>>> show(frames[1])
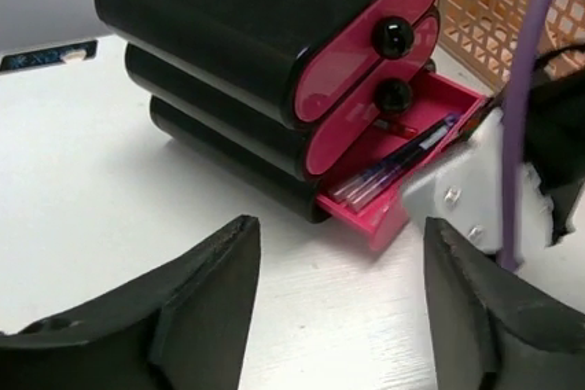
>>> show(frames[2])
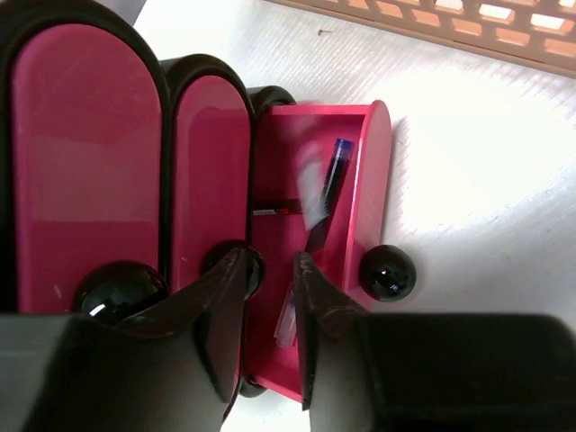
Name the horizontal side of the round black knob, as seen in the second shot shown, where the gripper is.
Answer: Left
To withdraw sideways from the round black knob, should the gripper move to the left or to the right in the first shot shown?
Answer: Left
